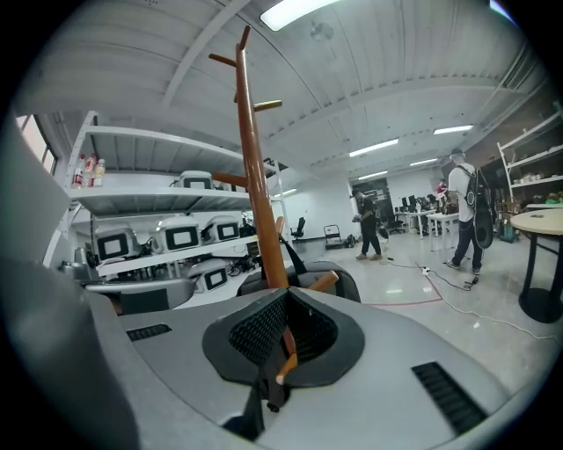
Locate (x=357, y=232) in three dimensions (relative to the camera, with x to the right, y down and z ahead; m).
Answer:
(2.458, 0.292, 4.228)

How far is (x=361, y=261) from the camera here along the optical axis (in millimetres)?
2581

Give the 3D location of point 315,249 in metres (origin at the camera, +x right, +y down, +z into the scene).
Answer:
(1.090, 0.935, 4.798)

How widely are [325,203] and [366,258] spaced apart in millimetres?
2594

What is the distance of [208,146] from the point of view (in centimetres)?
94.2

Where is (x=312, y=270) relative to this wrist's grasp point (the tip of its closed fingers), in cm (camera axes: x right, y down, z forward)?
(5.6, 3.2, 12.6)

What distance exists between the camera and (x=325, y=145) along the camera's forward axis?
2.938 metres

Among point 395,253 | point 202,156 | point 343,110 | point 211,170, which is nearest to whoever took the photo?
point 202,156

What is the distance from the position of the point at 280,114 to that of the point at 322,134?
1.124 meters

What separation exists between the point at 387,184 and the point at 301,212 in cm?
350.2

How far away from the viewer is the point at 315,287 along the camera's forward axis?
0.184 meters

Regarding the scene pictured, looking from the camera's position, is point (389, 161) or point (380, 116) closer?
point (380, 116)

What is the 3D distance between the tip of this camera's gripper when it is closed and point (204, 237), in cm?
119.7

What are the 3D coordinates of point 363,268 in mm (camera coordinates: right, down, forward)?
(1459, 837, 2216)

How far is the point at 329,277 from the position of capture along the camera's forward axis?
7.21 inches

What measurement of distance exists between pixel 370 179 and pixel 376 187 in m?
0.384

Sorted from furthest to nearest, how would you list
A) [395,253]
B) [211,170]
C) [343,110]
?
[395,253]
[343,110]
[211,170]

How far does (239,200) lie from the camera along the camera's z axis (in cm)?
131.0

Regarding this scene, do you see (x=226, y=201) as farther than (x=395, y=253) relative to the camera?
No

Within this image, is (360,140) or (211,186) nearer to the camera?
(211,186)

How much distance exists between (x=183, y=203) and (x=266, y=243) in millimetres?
1236

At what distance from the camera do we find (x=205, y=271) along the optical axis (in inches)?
37.65

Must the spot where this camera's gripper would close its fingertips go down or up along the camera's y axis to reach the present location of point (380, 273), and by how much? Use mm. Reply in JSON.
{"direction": "down", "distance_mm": 762}

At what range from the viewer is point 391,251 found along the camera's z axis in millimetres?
2545

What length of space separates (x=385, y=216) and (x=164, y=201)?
19.079 ft

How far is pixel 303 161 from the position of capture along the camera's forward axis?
12.181 ft

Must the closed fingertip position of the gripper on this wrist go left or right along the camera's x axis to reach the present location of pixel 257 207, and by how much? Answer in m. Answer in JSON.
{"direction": "left", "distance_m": 0.035}
